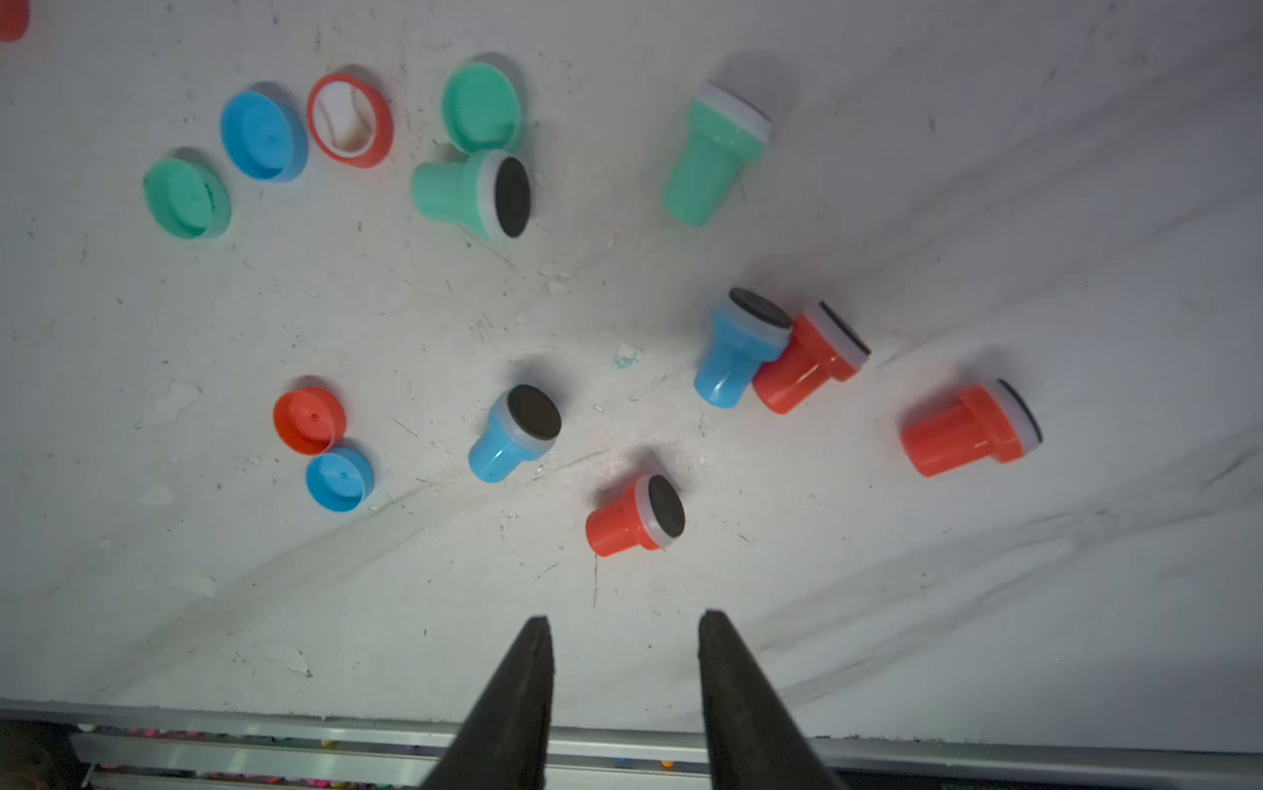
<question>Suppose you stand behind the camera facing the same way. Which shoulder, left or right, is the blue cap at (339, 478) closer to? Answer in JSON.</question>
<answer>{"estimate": "left"}</answer>
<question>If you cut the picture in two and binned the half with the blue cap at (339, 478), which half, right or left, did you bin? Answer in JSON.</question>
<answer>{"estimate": "left"}</answer>
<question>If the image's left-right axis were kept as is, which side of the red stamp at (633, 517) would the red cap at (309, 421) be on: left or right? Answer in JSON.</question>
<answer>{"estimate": "left"}</answer>
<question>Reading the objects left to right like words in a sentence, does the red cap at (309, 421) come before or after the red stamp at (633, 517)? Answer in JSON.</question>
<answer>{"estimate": "before"}</answer>
